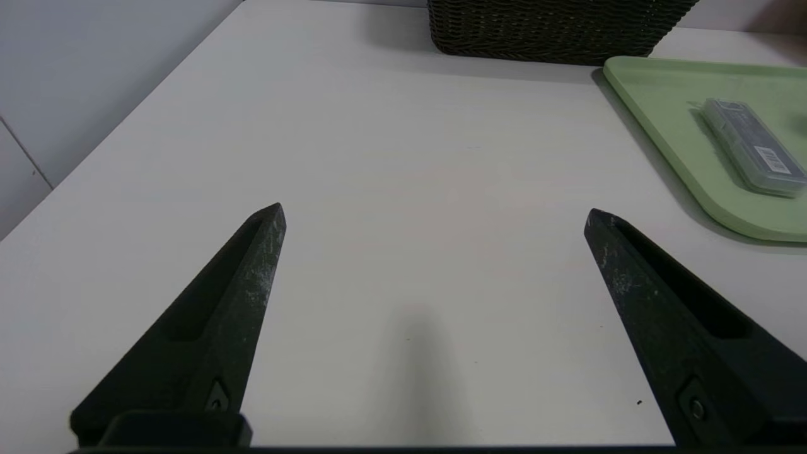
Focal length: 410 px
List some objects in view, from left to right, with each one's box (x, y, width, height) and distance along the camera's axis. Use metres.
- black wicker basket: [428, 0, 270, 66]; 0.405 m
- green tray: [604, 57, 203, 185]; 0.386 m
- clear plastic box: [702, 98, 105, 99]; 0.290 m

